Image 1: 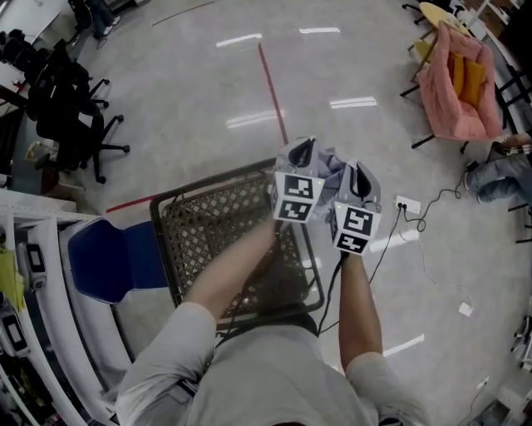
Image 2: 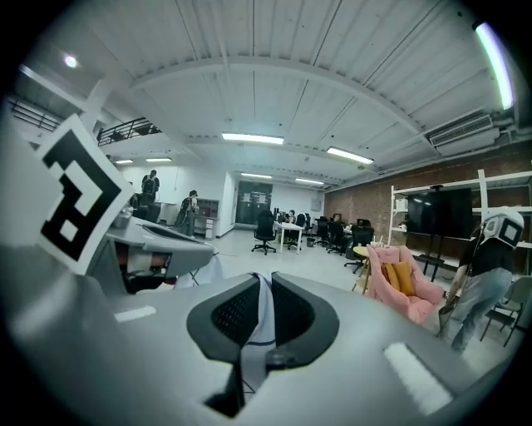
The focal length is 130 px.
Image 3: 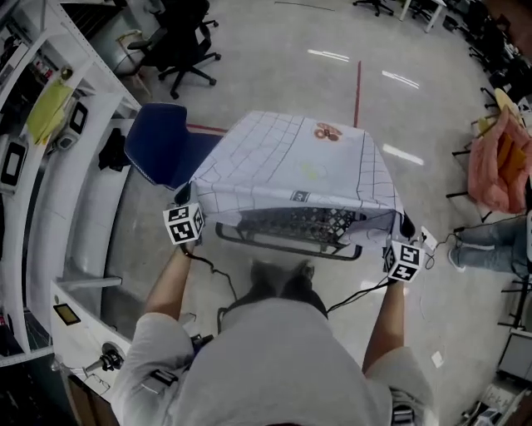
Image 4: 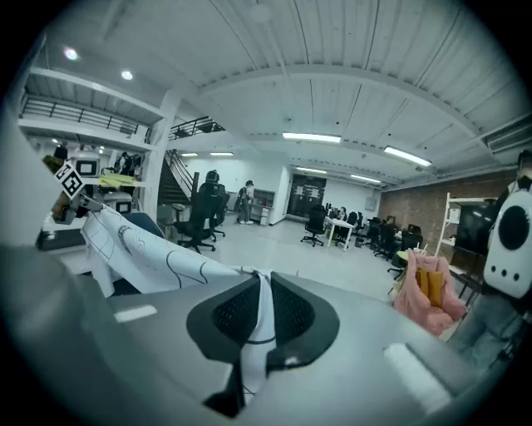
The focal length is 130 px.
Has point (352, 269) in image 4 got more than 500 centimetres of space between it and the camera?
no
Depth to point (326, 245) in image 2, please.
432 centimetres
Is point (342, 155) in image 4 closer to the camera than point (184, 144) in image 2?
no
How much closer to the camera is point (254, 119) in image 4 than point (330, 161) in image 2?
72 centimetres
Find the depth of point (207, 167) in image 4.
501 centimetres
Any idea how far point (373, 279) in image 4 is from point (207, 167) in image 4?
651 centimetres
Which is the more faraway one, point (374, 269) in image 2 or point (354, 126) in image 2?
point (354, 126) in image 2
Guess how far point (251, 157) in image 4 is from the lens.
455 centimetres
